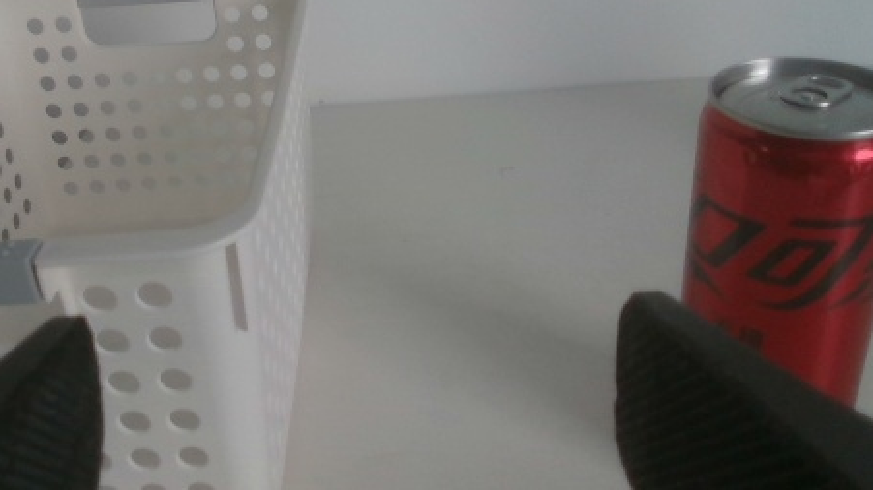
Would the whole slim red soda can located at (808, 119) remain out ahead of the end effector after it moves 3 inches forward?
Yes.
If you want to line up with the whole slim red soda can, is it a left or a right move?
Right, judging by the image.
